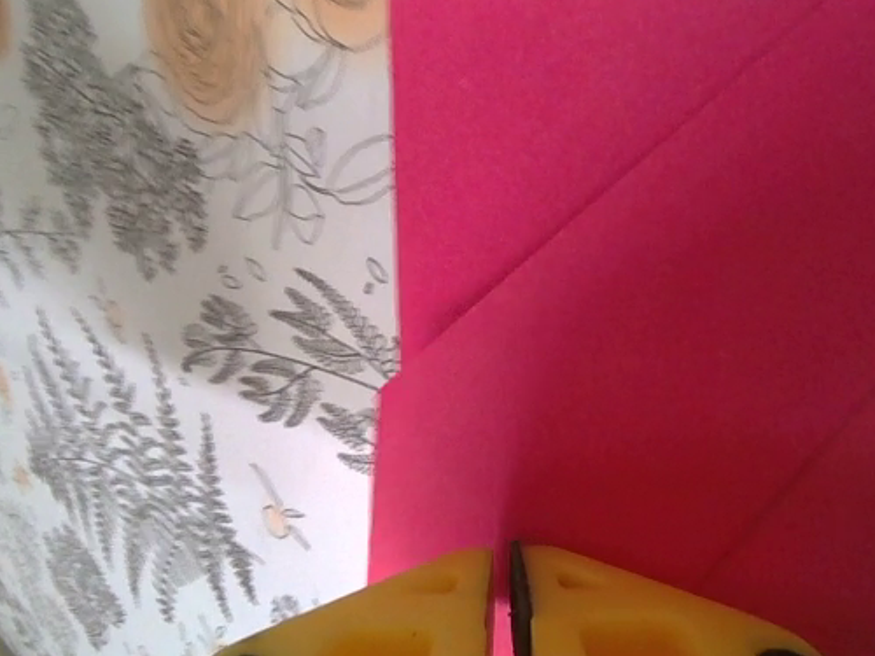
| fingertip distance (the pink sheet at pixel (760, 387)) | 4.4 centimetres |
